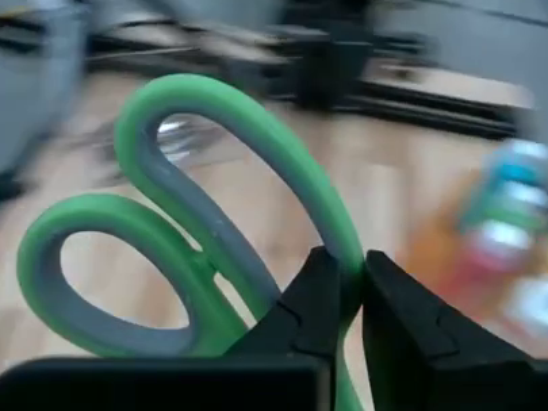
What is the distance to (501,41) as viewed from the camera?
259.1cm

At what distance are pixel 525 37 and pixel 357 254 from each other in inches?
125.99

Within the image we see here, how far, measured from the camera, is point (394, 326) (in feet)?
0.232

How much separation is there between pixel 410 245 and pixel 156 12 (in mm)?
539

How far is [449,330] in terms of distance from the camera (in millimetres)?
64

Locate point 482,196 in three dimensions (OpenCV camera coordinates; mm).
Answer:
(267, -11, 545)

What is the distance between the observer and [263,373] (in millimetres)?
36

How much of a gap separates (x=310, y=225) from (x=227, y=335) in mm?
478

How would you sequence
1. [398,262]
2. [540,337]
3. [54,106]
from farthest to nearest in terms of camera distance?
[54,106] → [398,262] → [540,337]

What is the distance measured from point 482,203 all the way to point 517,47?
2.563 metres

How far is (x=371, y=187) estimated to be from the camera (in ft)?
2.090

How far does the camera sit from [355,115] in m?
0.726

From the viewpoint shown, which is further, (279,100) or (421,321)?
(279,100)

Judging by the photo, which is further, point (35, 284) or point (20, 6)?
point (20, 6)

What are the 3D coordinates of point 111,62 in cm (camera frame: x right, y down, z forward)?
(-25.4, -22.6, 71.2)

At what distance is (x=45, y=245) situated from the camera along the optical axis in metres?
0.112

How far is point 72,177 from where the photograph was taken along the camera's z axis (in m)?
0.594

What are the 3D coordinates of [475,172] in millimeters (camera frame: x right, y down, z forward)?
(320, -52, 674)

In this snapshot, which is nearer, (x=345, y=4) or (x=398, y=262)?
(x=345, y=4)

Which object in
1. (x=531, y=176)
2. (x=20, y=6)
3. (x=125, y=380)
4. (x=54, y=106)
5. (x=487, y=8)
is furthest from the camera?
(x=487, y=8)

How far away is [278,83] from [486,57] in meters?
2.242

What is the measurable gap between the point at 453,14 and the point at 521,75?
0.640 metres

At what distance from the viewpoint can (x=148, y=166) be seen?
107 millimetres
